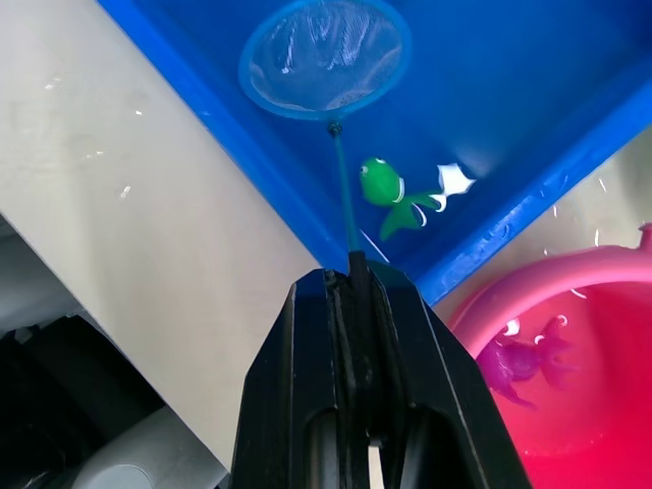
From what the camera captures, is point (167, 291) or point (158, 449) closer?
point (167, 291)

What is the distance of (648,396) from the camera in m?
0.177

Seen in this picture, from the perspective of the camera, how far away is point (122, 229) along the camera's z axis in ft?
0.732

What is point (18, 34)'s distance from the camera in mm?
232

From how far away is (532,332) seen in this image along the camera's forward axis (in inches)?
7.57

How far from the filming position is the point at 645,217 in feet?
0.616

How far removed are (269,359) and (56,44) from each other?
259 mm

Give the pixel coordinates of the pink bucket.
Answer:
(569,294)

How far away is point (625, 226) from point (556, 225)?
31mm

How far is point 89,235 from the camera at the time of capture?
22.7 centimetres

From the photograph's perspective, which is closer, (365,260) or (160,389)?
(365,260)

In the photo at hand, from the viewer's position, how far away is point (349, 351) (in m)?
0.066

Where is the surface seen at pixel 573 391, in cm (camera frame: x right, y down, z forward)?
(12.1, 7.3, 19.2)

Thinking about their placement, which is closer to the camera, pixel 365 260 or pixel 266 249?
pixel 365 260

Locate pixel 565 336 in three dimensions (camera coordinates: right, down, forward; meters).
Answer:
(0.116, 0.046, 0.191)

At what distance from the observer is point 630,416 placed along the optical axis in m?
0.183

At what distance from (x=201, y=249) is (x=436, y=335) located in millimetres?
174

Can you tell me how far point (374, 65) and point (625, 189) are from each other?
137mm
